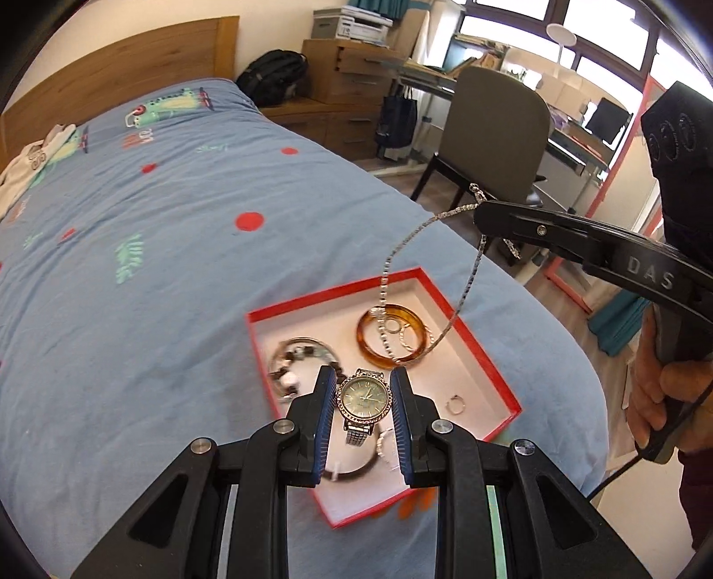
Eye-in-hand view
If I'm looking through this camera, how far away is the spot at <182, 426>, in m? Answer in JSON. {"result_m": 0.19}
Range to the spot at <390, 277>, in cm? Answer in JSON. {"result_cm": 31}
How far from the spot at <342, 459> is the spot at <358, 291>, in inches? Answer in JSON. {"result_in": 7}
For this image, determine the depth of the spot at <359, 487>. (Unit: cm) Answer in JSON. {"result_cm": 20}
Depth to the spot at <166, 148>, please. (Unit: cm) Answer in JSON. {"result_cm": 51}
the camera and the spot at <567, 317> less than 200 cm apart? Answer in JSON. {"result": true}
